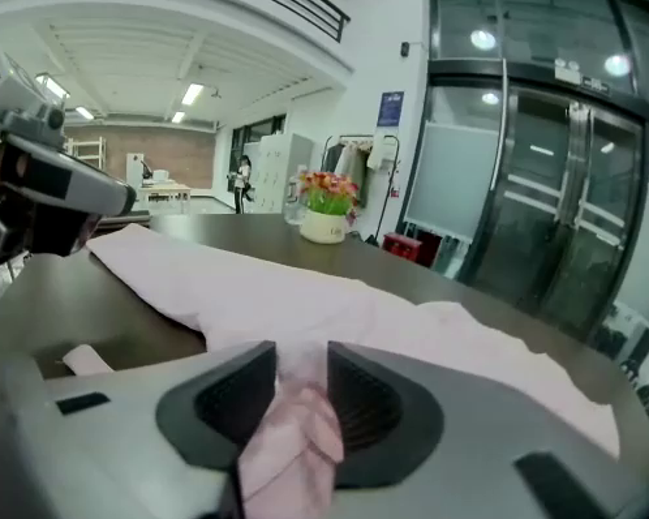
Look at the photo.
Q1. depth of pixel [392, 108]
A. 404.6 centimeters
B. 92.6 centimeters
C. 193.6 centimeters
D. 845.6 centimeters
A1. C.

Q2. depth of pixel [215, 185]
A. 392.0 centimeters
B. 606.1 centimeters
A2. B.

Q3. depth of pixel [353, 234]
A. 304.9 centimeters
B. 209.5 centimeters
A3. B.

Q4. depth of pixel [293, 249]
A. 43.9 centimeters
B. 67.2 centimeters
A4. A.

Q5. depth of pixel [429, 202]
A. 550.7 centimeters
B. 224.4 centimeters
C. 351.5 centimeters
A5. B.

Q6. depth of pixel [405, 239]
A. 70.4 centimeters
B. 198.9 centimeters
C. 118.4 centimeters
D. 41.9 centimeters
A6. B.

